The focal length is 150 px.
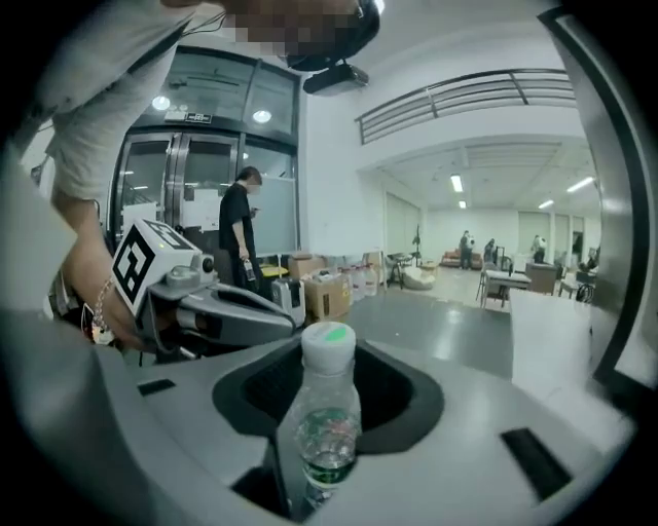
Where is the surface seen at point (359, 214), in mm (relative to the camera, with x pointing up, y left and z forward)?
(1060, -624, 3187)

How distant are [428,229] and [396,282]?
4136 mm

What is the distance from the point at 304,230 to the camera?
8.103ft

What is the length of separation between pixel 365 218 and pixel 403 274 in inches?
70.29

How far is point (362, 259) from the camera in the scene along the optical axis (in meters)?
2.66

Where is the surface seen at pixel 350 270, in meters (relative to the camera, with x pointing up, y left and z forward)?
(-0.106, -0.304, 2.335)

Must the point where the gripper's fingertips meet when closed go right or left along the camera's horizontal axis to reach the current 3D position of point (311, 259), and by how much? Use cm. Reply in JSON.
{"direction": "left", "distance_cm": 25.0}

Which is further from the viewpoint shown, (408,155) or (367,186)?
(367,186)

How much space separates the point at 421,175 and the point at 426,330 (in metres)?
3.86

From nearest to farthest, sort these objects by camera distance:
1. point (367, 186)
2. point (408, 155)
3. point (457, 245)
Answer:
1. point (408, 155)
2. point (367, 186)
3. point (457, 245)

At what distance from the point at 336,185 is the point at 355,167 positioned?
72.2 centimetres

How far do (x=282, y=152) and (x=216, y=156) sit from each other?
1.10 m

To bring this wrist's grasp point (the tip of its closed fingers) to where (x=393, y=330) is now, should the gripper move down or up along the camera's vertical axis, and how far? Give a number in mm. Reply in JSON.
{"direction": "down", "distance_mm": 661}

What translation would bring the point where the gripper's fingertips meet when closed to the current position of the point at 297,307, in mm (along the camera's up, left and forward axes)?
(-382, 314, 1377)

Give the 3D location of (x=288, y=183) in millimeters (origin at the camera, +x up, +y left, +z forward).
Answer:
(1356, 701, 2389)

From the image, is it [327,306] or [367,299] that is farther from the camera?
[367,299]

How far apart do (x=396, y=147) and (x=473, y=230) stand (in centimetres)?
563.1

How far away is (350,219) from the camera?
3.02m

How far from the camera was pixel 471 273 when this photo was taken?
15.509ft

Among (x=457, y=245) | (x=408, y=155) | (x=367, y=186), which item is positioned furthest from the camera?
(x=457, y=245)

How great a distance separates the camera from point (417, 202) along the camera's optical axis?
549.7 cm

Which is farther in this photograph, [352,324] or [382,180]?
[382,180]

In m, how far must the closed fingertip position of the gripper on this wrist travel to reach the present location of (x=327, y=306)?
1.71

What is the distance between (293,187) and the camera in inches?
96.76

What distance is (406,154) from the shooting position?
2172 mm

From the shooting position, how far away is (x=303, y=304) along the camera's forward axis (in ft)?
5.02

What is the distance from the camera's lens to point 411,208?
5.46 meters
